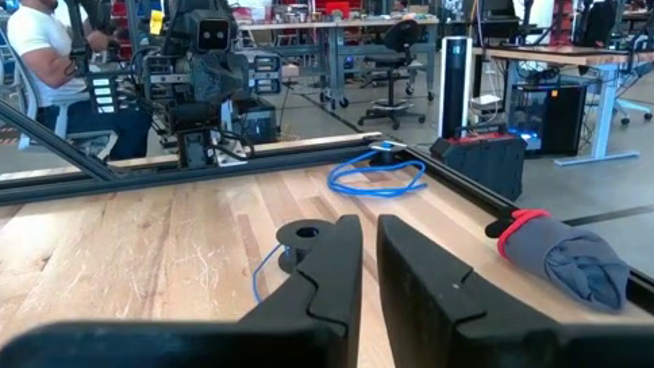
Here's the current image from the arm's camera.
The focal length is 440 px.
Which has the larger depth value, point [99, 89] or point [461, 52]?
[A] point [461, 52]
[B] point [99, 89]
A
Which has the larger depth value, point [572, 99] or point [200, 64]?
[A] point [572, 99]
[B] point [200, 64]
A
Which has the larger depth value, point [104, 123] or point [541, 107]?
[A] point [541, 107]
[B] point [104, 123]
A
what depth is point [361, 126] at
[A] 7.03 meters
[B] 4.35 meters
B
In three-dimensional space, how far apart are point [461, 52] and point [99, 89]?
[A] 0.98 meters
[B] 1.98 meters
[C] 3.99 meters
B
